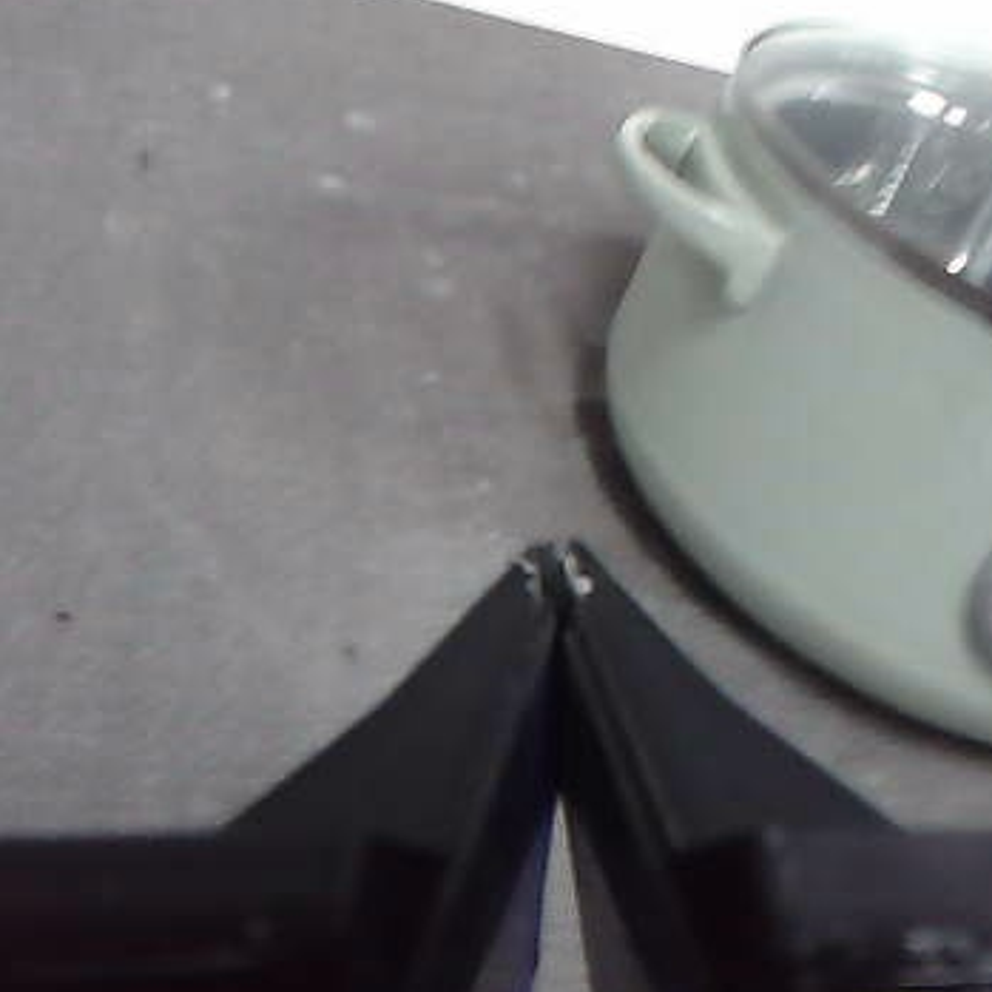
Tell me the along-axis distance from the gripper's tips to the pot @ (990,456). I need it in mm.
177 millimeters
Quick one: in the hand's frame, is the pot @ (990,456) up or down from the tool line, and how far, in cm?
Down by 7.2 centimeters
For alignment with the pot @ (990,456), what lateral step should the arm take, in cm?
Right by 10.9 centimeters
